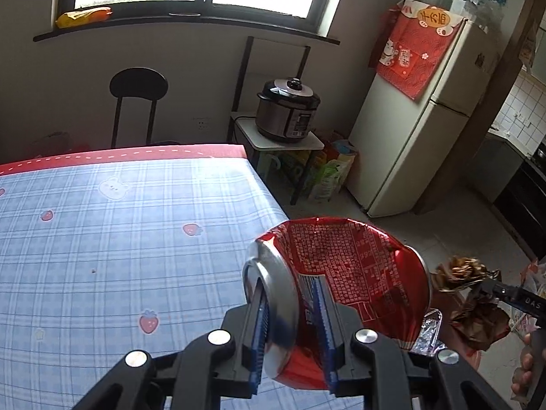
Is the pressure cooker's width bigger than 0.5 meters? Nope.
